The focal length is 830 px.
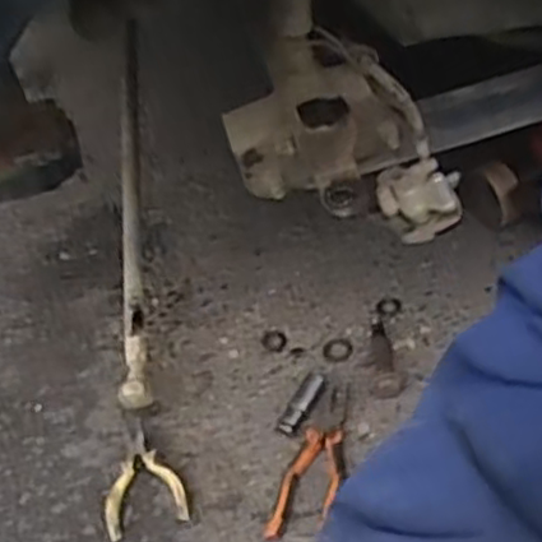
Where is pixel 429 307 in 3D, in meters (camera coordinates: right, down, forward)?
(0.201, 0.047, 1.037)

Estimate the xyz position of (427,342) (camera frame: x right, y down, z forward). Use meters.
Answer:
(0.190, 0.086, 0.988)

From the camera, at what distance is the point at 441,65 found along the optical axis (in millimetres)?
918

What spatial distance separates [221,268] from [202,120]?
0.870ft

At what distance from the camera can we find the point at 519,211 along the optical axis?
43.08 inches

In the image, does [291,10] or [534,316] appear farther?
[291,10]

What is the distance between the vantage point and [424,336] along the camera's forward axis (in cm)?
99.8

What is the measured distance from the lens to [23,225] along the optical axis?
1267 mm

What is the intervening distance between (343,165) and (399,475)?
517 millimetres

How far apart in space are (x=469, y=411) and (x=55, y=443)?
2.432 ft

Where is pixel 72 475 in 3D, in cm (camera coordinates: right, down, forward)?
(-21.9, 22.8, 94.1)

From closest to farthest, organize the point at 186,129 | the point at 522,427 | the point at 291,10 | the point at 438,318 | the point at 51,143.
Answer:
the point at 522,427, the point at 291,10, the point at 51,143, the point at 438,318, the point at 186,129

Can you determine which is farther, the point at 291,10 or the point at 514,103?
the point at 514,103

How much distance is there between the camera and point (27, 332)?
3.685ft

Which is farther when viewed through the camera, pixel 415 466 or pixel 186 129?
pixel 186 129

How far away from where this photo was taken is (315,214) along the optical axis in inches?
46.75

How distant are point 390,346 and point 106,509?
1.214ft

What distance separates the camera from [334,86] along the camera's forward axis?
0.83 metres

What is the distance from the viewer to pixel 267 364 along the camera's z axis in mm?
1010

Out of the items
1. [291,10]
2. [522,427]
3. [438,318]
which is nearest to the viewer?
[522,427]

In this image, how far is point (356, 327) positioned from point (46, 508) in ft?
1.35

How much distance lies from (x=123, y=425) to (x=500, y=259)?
529 millimetres

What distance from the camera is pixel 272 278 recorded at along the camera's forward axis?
1.12 meters
